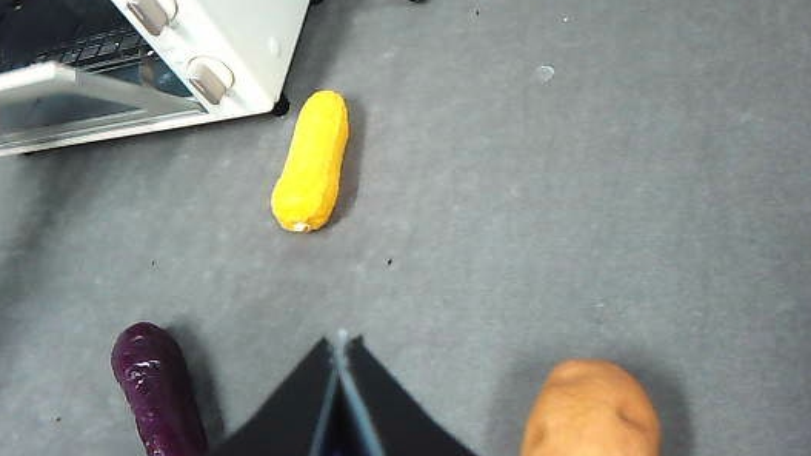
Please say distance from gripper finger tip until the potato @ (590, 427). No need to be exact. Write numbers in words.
Twenty-one centimetres
